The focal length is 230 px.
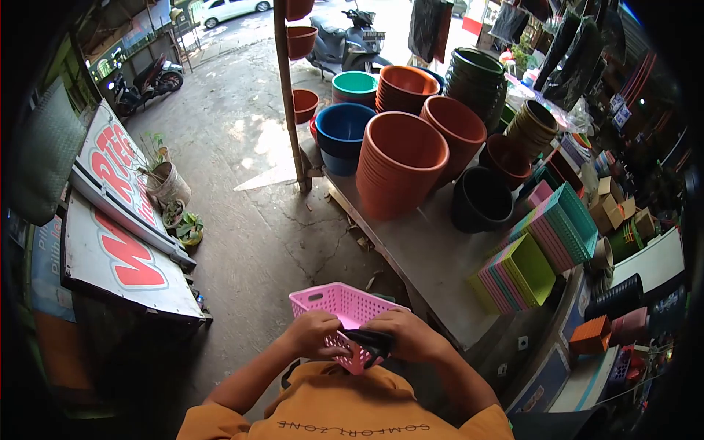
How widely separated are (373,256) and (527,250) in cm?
138.3

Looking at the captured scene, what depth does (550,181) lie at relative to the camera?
1.073 metres

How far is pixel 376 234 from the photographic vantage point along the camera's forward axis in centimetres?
107.6

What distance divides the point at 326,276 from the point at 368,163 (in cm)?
87.7

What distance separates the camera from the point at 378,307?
0.525 metres

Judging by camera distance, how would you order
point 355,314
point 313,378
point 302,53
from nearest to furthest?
point 313,378 → point 355,314 → point 302,53

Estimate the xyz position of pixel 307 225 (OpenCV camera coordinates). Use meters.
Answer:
(-0.319, 0.016, 1.560)

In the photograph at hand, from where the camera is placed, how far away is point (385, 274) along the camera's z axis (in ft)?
4.730

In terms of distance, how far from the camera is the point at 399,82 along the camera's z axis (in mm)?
959

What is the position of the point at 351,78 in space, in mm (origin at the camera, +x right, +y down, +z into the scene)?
(-13, -807, 1076)

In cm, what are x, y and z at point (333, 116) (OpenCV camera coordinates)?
(-9.8, -50.7, 99.6)

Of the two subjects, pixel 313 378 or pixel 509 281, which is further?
pixel 509 281

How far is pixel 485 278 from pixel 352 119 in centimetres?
95.9

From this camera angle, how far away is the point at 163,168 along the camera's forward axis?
55.33 inches

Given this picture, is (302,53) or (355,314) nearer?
(355,314)

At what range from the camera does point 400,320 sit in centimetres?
33.8

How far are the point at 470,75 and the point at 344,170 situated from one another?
78.8cm

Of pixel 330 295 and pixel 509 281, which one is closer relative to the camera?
pixel 330 295

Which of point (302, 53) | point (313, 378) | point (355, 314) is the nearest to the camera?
point (313, 378)

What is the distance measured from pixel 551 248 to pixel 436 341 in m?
0.767

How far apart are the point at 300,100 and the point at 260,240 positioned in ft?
3.199

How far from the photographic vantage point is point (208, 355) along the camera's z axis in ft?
3.561

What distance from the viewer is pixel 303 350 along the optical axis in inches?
13.95
